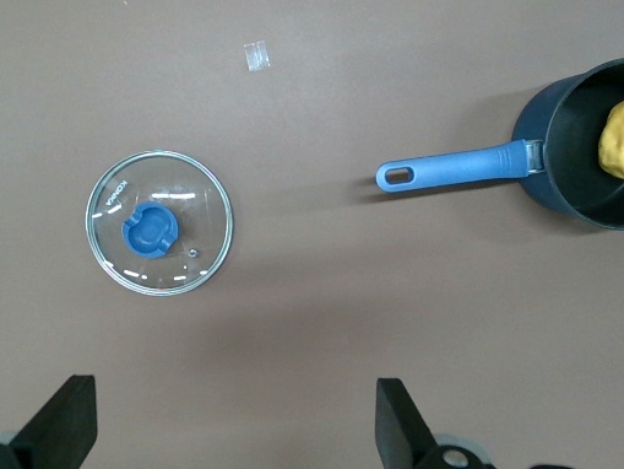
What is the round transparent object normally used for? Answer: Covering a pot or pan
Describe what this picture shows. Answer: A clear lid with a blue knob and a blue-handled pot holding something yellow sit on a plain greyish-brown surface, with dark gripper fingers at the bottom edge.
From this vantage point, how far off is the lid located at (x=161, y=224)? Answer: 51.5cm
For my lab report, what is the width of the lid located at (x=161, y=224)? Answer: 17.2cm
